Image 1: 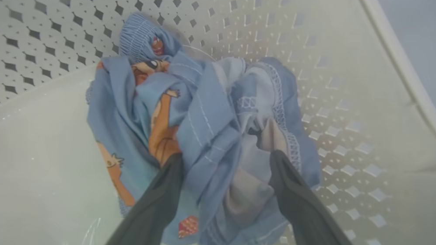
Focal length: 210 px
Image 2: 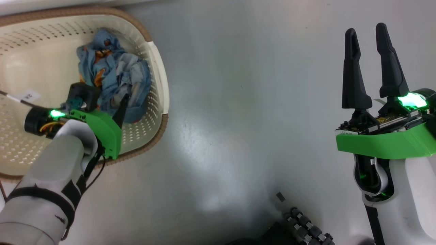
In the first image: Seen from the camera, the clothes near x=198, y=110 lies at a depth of 10 cm.
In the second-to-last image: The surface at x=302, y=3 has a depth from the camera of 10 cm.
